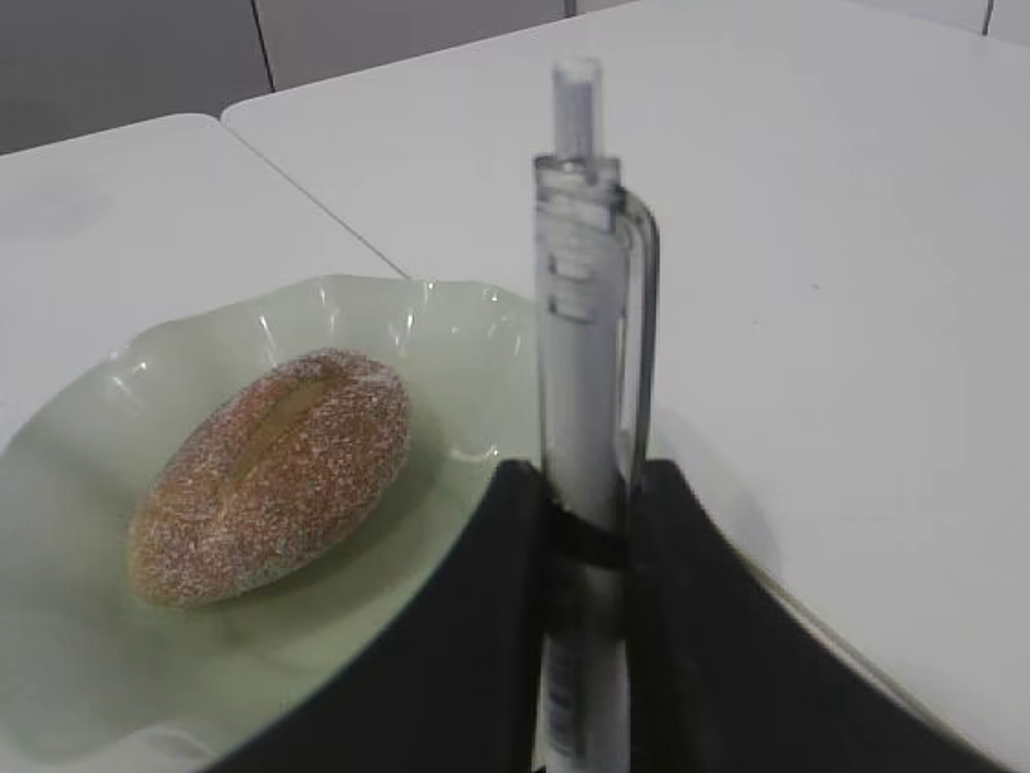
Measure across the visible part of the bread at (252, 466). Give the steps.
Actual size ≈ 5.8 cm
Endpoints: (212, 412), (319, 554)
Size in pixels = √((319 − 212)² + (554 − 412)²) = 178 px
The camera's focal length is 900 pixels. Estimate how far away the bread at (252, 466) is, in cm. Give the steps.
Distance = focal length × actual size ÷ size in pixels = 900 × 5.8 ÷ 178 = 29.3 cm
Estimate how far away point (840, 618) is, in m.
0.303
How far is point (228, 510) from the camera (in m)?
0.281
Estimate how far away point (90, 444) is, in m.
0.318
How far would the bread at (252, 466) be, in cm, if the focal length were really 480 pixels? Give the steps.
Distance = focal length × actual size ÷ size in pixels = 480 × 5.8 ÷ 178 = 15.6 cm
